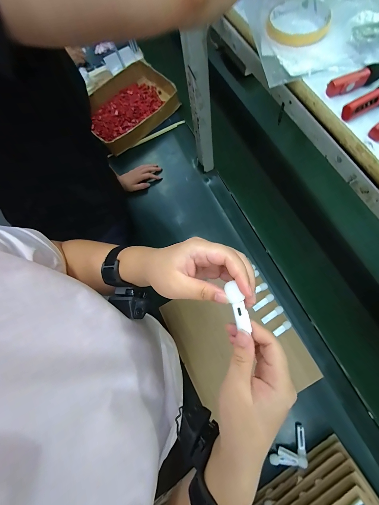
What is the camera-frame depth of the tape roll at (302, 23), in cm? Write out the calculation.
Opposite edges: (266, 23), (330, 23)
Real size parallel to the image plane ≈ 8.7 cm
Apparent size = 330 - 266 = 64 px
Focal length ≈ 210 px
Depth = focal length * real size / apparent size = 210 * 8.7 / 64 = 28.5 cm
